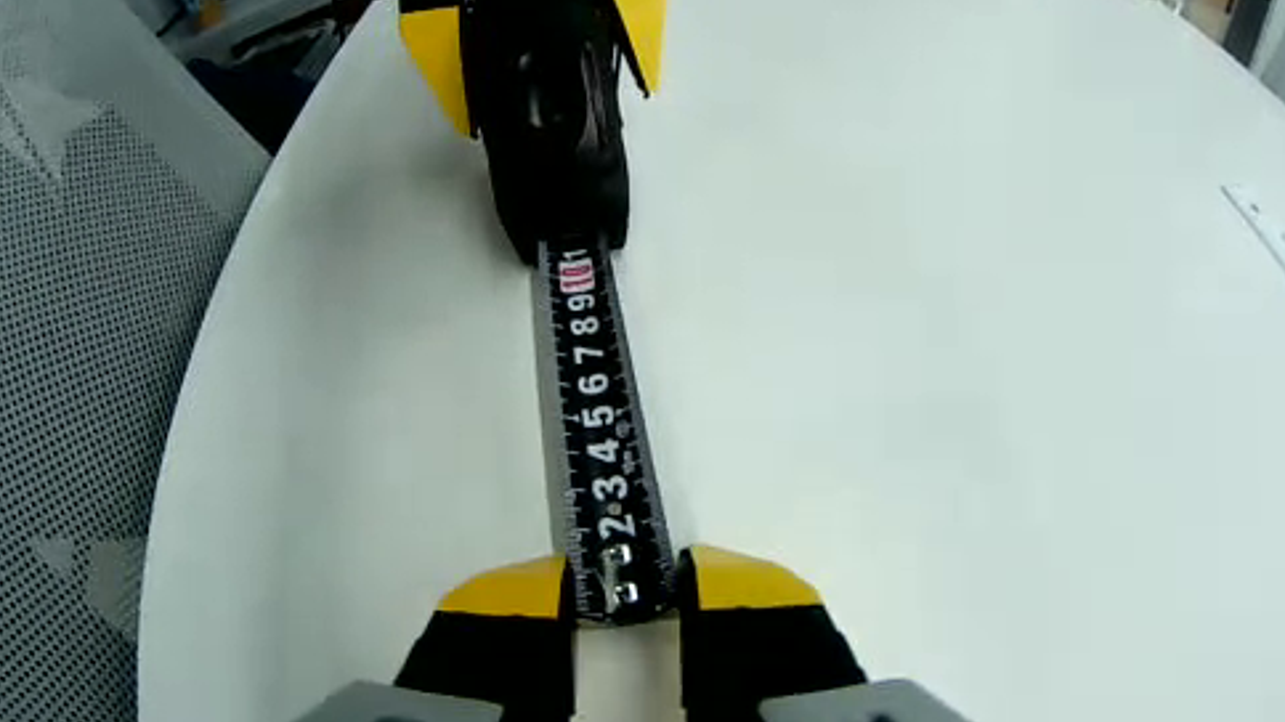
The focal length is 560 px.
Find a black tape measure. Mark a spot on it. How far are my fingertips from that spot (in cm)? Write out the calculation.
Where the fingertips would meet: at (646, 548), depth: about 12.5 cm
Black tape measure: at (619, 556), depth: about 11.1 cm
Ahead = object depth - fingertip depth = 11.1 - 12.5 = -1.4 cm
Right of the fingertips: about -0.6 cm
Down from the fingertips: about -0.5 cm
Total distance = sqrt(ahead^2 + right^2 + down^2) = sqrt((-1.4)^2 + (-0.6)^2 + (-0.5)^2) = 1.6 cm
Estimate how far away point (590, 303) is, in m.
0.167
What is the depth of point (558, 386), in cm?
14.9
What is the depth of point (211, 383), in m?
0.169
